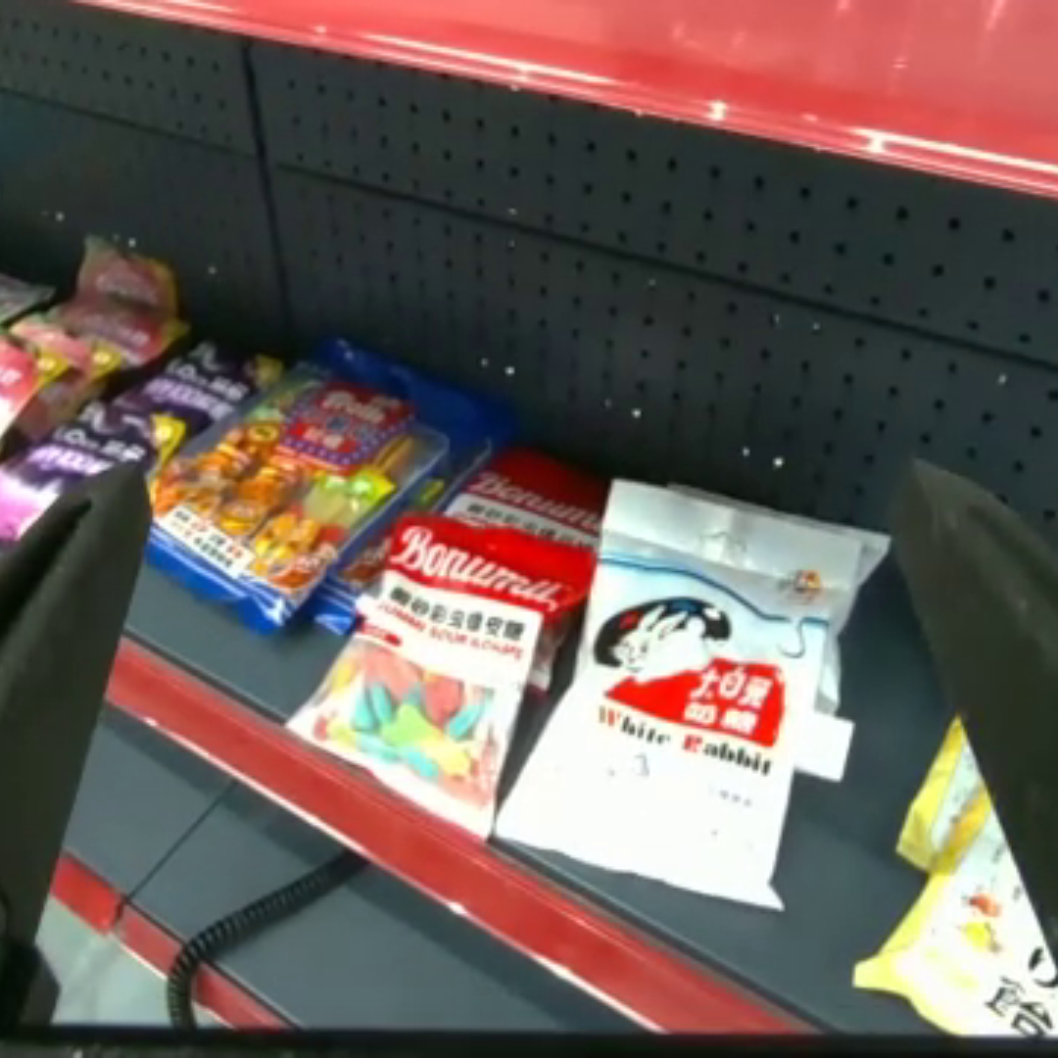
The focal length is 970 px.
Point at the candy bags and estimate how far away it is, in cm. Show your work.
Location: (445, 615)
Edge pixels: (386, 783), (512, 531)
Size in the image = √((512 - 386)² + (783 - 531)²) = 282 px
Real size ≈ 16.8 cm
Distance = focal length · real size / size in the image = 970 · 16.8 / 282 = 57.8 cm
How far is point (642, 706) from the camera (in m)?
0.505
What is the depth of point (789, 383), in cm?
58.3
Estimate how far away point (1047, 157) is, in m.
0.166
